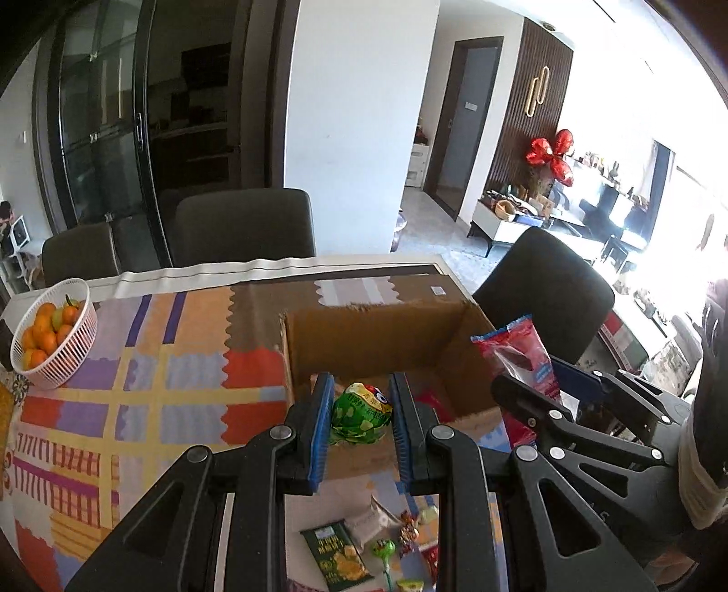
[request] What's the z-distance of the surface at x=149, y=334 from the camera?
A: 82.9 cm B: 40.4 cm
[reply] B: 40.4 cm
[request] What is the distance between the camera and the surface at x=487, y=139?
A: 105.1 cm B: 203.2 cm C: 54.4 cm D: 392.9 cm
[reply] B: 203.2 cm
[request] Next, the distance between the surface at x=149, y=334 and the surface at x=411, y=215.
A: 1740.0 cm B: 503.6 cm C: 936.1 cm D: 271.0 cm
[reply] D: 271.0 cm
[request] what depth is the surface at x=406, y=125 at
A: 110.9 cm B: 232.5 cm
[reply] A: 110.9 cm
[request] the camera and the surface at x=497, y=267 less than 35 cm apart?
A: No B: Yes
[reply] A: No
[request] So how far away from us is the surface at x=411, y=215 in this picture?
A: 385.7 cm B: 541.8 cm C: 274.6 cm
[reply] C: 274.6 cm
